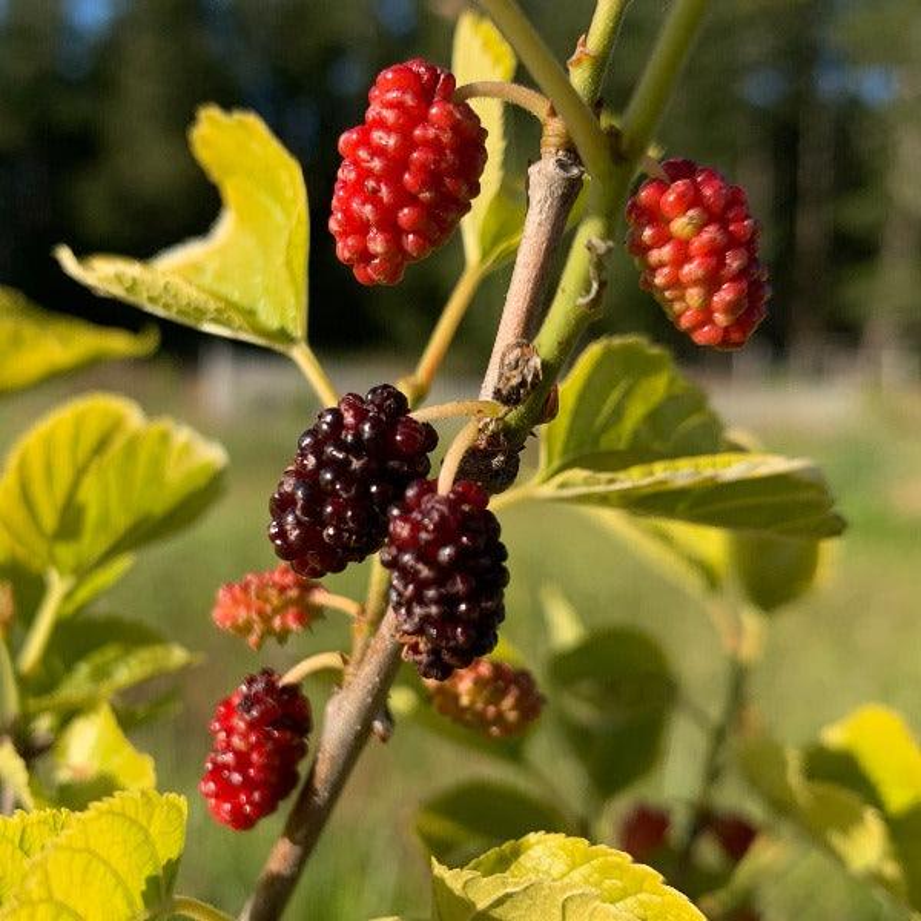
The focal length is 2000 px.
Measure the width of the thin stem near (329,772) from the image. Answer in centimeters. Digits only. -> 0.4
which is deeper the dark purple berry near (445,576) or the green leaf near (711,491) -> green leaf
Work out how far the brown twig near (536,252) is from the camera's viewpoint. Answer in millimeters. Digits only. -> 224
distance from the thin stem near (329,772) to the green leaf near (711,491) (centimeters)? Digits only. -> 6.0
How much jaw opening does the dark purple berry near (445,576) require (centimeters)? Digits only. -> 1.2
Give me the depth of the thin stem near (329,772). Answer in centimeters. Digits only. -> 23.7
